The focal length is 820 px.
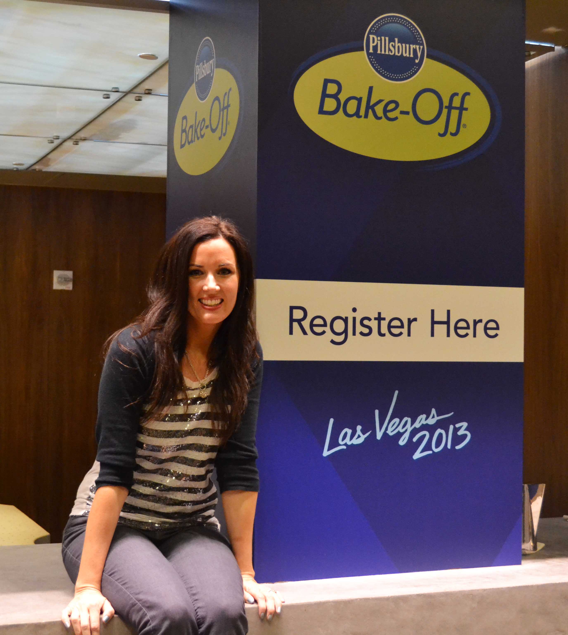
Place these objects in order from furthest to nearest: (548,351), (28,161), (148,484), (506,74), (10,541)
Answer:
(28,161), (10,541), (548,351), (506,74), (148,484)

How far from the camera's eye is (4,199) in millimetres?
6652

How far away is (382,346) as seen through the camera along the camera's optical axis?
8.20 feet

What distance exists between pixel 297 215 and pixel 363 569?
3.52 feet

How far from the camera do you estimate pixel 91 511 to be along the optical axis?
6.70ft

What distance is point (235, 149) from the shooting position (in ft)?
8.10

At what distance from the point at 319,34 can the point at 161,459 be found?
51.2 inches

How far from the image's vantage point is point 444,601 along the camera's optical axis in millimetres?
2342

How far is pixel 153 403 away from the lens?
2.12 metres

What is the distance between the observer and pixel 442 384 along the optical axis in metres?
2.56

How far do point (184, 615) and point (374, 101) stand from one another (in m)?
1.55

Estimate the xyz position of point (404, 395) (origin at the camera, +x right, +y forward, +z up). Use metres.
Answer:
(0.37, 2.52, -0.24)

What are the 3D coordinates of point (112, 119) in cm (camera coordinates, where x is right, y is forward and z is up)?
(-100, 479, 115)

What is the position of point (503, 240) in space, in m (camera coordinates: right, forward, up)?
(0.70, 2.63, 0.24)

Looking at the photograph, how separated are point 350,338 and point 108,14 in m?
1.68

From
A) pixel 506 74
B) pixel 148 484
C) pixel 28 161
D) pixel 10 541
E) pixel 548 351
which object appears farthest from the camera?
pixel 28 161

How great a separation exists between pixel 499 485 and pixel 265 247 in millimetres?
1075

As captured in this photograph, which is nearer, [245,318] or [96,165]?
[245,318]

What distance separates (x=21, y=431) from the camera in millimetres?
6629

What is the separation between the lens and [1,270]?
6641mm

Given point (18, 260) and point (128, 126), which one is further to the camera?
point (18, 260)

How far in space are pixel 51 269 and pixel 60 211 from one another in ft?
1.60

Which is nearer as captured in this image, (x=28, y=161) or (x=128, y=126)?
(x=128, y=126)
